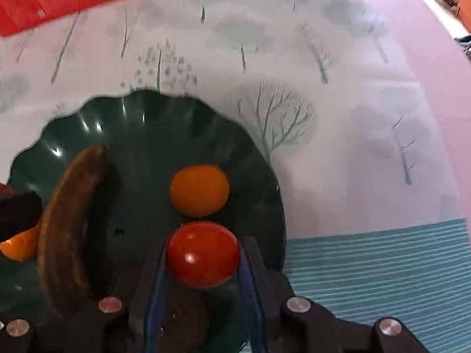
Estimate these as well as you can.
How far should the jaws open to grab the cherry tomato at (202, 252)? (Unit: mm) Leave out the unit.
26

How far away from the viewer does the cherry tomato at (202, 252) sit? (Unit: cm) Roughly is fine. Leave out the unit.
10

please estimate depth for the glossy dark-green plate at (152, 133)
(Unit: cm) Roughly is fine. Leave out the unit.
25

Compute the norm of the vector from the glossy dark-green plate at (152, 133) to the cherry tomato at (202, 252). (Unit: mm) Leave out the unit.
163

